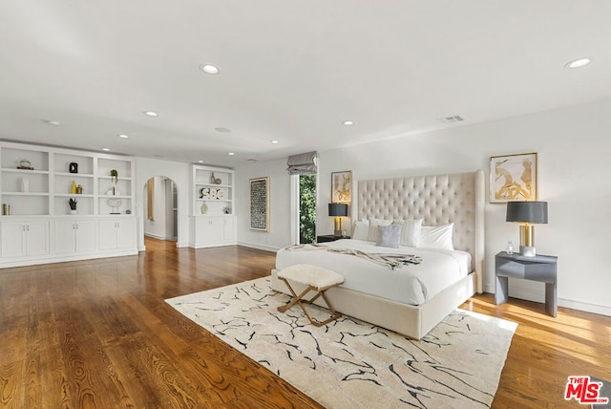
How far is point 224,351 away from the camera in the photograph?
2369mm

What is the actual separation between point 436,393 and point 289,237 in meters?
5.38

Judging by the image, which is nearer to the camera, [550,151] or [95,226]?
[550,151]

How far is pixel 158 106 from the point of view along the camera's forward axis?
11.3 feet

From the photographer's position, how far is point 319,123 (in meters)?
4.18

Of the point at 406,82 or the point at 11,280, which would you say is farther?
the point at 11,280

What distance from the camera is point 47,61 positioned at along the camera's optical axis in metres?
2.38

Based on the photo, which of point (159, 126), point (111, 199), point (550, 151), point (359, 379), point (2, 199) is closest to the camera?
point (359, 379)

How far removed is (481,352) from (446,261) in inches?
40.7

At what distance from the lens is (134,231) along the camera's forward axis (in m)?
6.86

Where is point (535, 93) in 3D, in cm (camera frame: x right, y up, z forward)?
(251, 122, 300)

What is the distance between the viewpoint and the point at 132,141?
5414mm

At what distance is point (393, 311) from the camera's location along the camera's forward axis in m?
2.63

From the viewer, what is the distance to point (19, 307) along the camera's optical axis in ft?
10.9

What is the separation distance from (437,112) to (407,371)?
308cm

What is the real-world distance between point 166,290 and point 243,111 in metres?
2.80

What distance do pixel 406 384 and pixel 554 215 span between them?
314cm

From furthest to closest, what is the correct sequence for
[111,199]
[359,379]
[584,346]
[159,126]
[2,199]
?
1. [111,199]
2. [2,199]
3. [159,126]
4. [584,346]
5. [359,379]

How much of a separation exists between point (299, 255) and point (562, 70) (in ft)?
10.8

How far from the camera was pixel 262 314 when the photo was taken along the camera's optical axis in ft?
10.3

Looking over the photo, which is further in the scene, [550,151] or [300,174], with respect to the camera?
[300,174]

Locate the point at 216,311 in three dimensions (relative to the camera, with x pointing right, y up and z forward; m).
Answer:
(-1.06, -1.26, 3.25)

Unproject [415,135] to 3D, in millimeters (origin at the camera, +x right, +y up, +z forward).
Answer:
(1884, 1183, 4695)
